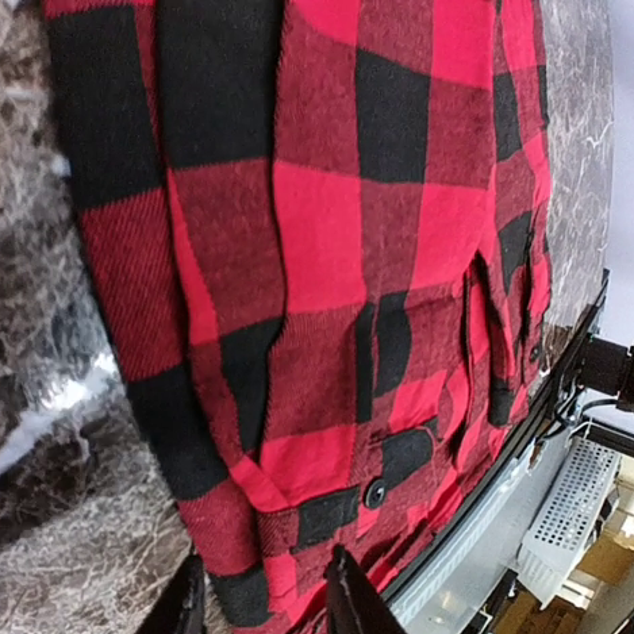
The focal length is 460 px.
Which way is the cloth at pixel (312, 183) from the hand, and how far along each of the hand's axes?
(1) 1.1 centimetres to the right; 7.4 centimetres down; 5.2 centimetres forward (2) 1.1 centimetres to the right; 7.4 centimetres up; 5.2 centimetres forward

2

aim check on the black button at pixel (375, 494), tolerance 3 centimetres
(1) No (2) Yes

1

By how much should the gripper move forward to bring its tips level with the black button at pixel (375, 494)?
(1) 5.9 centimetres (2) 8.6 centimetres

1

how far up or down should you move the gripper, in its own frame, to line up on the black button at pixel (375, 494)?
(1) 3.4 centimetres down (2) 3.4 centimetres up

1

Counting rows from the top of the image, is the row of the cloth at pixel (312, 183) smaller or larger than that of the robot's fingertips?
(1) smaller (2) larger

1

